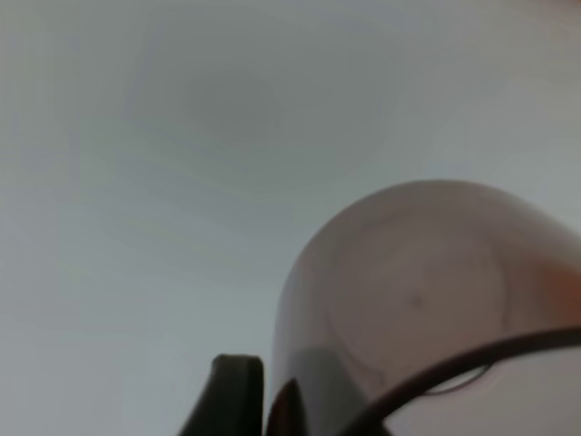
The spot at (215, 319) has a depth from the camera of 25 cm.
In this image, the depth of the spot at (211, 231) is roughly 24 cm.
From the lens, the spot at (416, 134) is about 24 cm away.
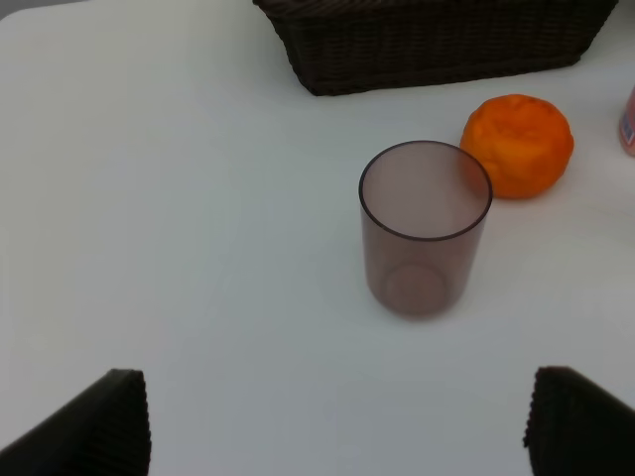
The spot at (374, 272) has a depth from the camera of 37 cm.
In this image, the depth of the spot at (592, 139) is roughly 47 cm.
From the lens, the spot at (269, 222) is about 45 cm away.
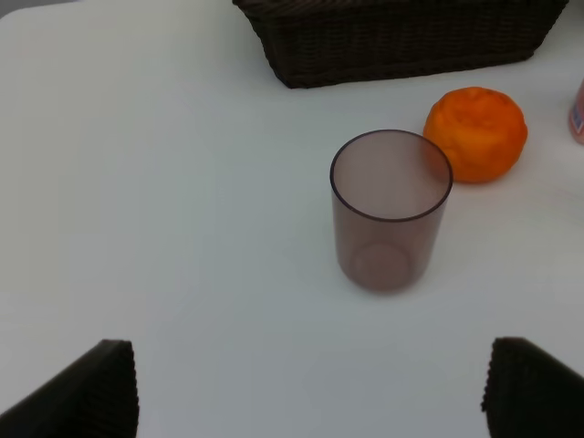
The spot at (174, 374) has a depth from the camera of 37 cm.
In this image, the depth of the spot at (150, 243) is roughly 43 cm.
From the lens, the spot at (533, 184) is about 44 cm away.
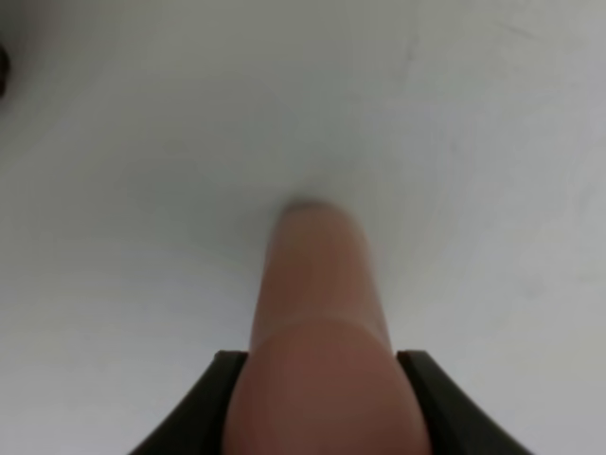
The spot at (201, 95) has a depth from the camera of 15 cm.
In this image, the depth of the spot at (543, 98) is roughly 15 cm.
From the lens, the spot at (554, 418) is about 18 cm away.
